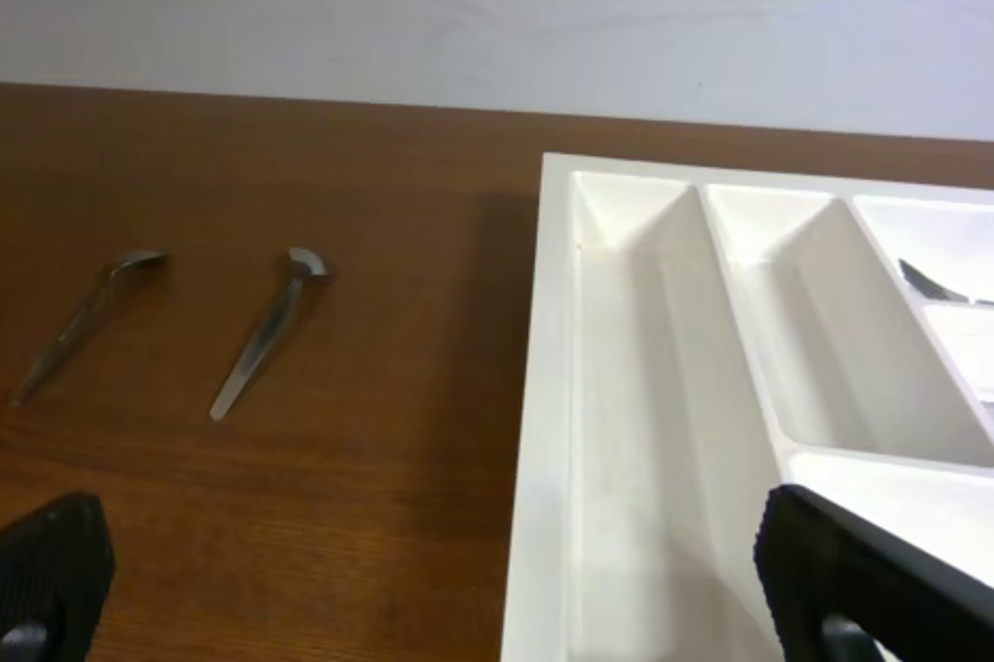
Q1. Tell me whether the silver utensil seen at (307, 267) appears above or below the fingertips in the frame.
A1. Above.

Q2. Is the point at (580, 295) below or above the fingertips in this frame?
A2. Above.

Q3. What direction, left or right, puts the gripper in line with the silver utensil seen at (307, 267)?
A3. Left.

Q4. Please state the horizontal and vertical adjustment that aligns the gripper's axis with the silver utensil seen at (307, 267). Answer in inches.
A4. 3.2 inches left, 4.0 inches down.

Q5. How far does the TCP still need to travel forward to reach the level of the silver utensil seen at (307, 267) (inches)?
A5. 12.0 inches.

